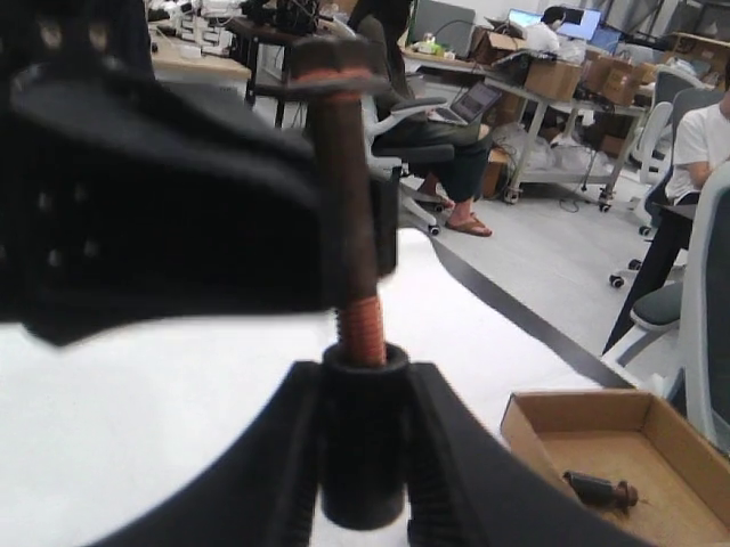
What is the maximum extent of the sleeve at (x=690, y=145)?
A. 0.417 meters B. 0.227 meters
B
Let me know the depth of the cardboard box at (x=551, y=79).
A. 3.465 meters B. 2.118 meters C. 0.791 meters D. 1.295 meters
A
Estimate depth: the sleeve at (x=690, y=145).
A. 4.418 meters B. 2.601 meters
B
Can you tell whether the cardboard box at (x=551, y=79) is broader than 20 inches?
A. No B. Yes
A
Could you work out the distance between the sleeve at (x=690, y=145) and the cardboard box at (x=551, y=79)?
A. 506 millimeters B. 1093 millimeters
B
